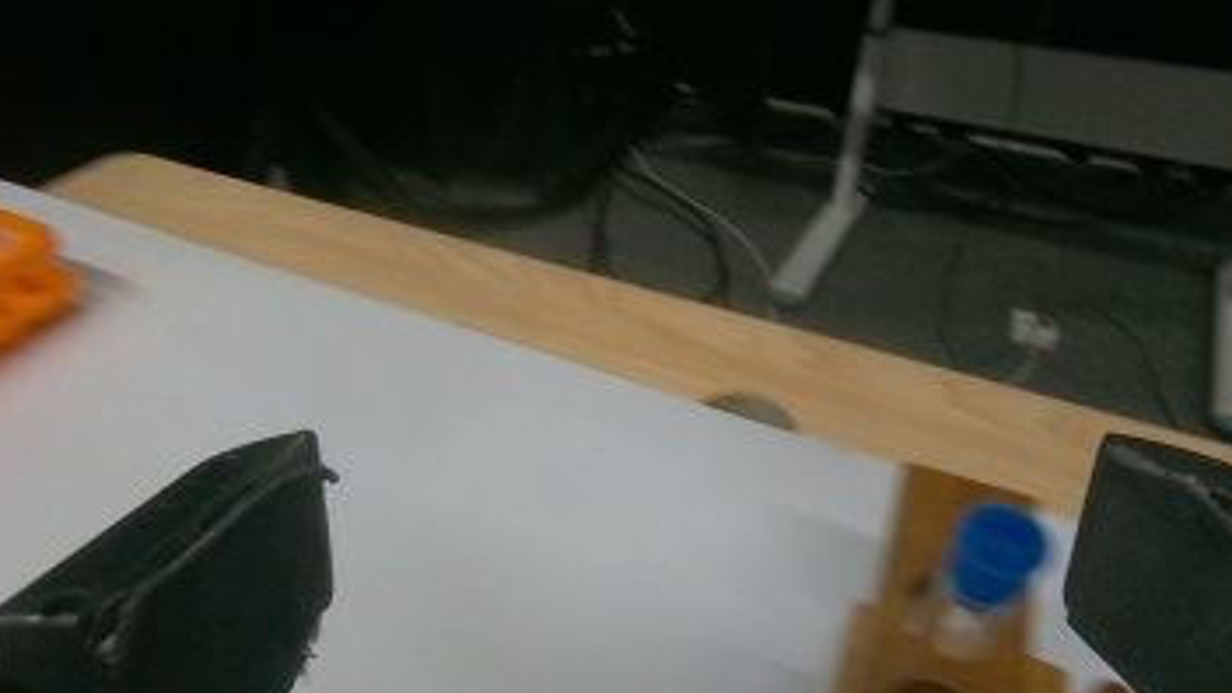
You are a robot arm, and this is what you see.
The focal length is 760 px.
Operator: Before grasping, the arm should get the blue cap seen at 999,551 into the image centre. Should the camera yaw right or left?
A: left B: right
Robot: B
Operator: Which way should a virtual pan shift the view, right or left, so that the blue cap seen at 999,551 drifts toward the edge?
A: right B: left
Robot: B
